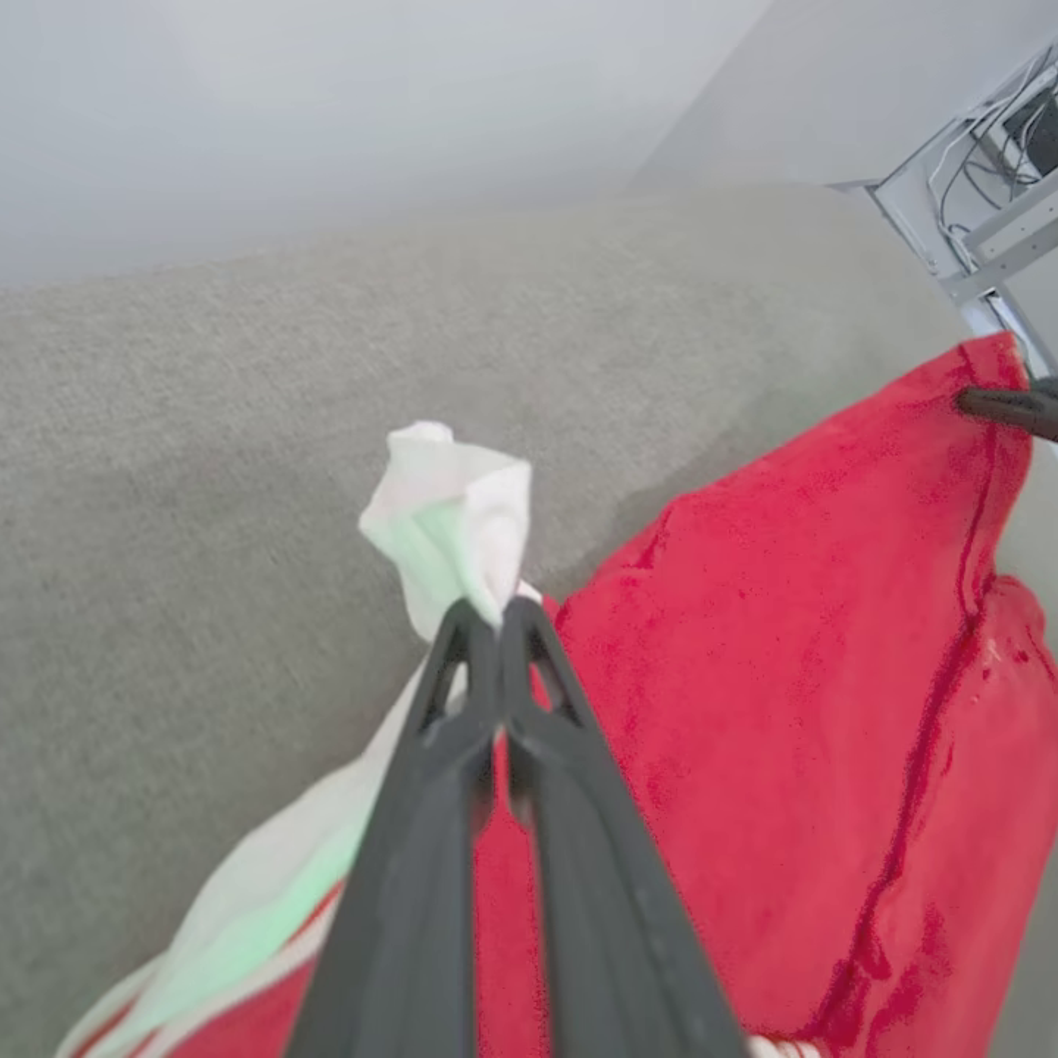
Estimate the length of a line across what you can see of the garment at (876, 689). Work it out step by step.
Actual size ≈ 24.1 cm
Endpoints: (768, 455), (1009, 976)
Size in the image = √((1009 − 768)² + (976 − 455)²) = 574 px
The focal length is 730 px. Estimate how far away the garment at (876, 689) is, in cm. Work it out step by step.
Depth = focal length × actual size ÷ size in the image = 730 × 24.1 ÷ 574 = 30.6 cm
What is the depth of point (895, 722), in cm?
31.5
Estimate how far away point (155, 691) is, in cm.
19.3
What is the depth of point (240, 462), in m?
0.233
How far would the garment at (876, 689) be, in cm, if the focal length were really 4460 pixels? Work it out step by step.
Depth = focal length × actual size ÷ size in the image = 4460 × 24.1 ÷ 574 = 187.3 cm
